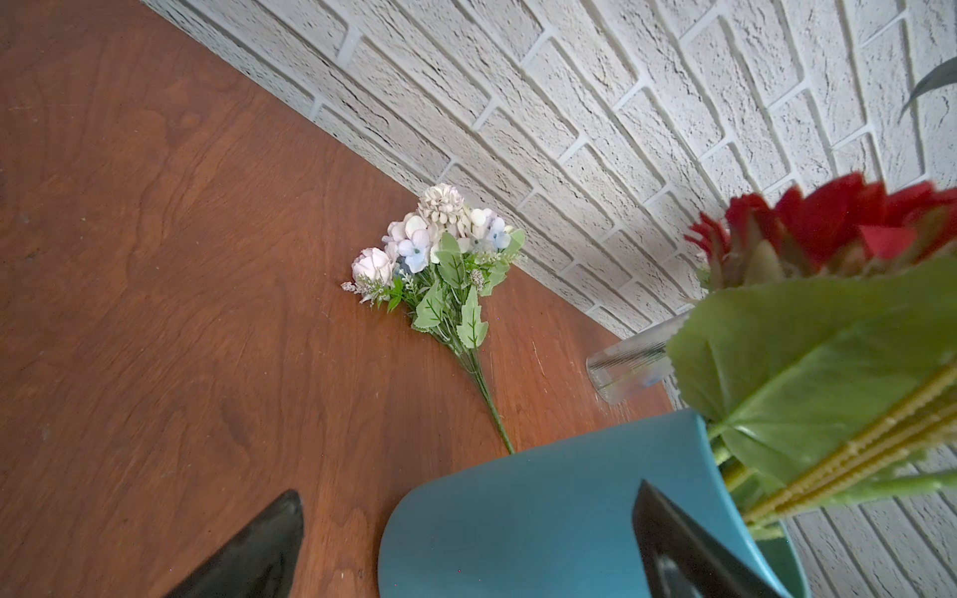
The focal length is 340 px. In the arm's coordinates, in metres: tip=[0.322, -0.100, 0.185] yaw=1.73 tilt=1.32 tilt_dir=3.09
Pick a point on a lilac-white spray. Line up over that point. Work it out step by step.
Lilac-white spray: at (445, 253)
Going straight down, the gripper lands at: (278, 581)
Offset right in the image ≈ 0.045 m
Offset up in the image ≈ 0.245 m
Image right, in the arm's axes = (cos(yaw), sin(yaw)) = (cos(1.73), sin(1.73)) = (-0.159, 0.987)
Image up, in the arm's axes = (-sin(yaw), cos(yaw)) = (-0.987, -0.159)
Move = offset right × image right + offset up × image up = 0.045 × (-0.159, 0.987) + 0.245 × (-0.987, -0.159) = (-0.249, 0.005) m
Goal = tip + move = (0.322, -0.100) + (-0.249, 0.005) = (0.073, -0.095) m
Length of the move = √((-0.249)² + 0.005²) = 0.249 m
Lined up to begin with (within 0.02 m)? 0.249 ≥ 0.02, so no
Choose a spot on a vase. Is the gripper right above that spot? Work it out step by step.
Vase: at (544, 518)
Going straight down, the gripper lands at: (278, 581)
Offset right in the image ≈ 0.068 m
Offset up in the image ≈ 0.012 m
Image right, in the arm's axes = (cos(yaw), sin(yaw)) = (cos(1.73), sin(1.73)) = (-0.159, 0.987)
Image up, in the arm's axes = (-sin(yaw), cos(yaw)) = (-0.987, -0.159)
Move = offset right × image right + offset up × image up = 0.068 × (-0.159, 0.987) + 0.012 × (-0.987, -0.159) = (-0.023, 0.065) m
Goal = tip + move = (0.322, -0.100) + (-0.023, 0.065) = (0.299, -0.035) m
Length of the move = √((-0.023)² + 0.065²) = 0.069 m
Lined up (within 0.02 m)? 0.069 ≥ 0.02, so no
